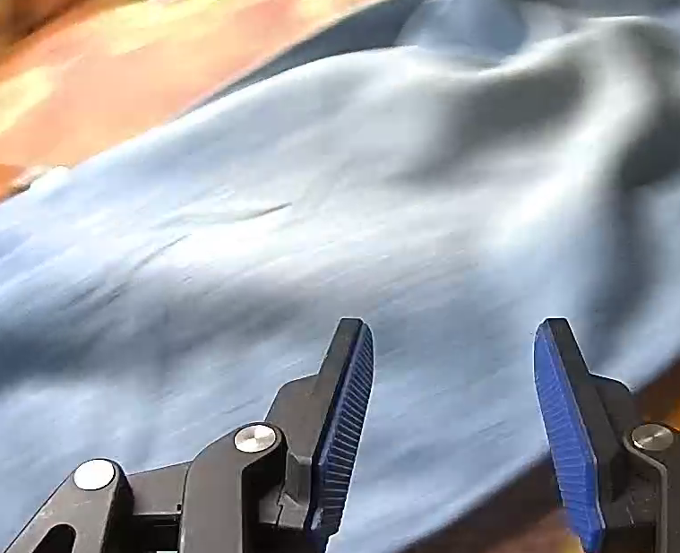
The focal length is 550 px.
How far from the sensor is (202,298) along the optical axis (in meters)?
0.201

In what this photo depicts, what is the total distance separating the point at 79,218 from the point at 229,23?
0.162 metres

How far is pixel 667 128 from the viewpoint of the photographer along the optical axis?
0.679ft

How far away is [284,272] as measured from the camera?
20.2 cm

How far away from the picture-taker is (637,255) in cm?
18.2

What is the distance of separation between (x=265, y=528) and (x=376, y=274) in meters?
0.130

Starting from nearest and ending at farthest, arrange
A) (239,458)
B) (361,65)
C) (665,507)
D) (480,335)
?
(665,507) → (239,458) → (480,335) → (361,65)

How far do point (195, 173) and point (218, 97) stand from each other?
6.5 cm

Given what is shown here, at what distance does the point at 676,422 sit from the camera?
0.512ft

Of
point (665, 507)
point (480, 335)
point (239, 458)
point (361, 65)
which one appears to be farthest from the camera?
point (361, 65)

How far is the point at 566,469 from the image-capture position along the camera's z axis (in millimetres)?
85

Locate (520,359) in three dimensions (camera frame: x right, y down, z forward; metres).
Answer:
(0.058, 0.029, 0.174)

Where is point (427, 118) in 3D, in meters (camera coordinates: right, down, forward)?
(0.037, -0.067, 0.226)

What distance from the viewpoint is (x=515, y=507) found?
0.502ft

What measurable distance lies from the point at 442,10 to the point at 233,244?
0.166 m

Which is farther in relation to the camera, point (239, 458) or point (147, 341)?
point (147, 341)

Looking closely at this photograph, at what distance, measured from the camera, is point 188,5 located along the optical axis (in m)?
0.330

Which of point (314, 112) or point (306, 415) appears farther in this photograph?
point (314, 112)

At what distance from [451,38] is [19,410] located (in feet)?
0.868

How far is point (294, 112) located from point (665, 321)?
17.8 cm

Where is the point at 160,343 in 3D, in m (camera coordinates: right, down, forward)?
(-0.065, 0.026, 0.192)

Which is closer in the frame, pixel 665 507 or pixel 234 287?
pixel 665 507

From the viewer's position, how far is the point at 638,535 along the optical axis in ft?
0.210
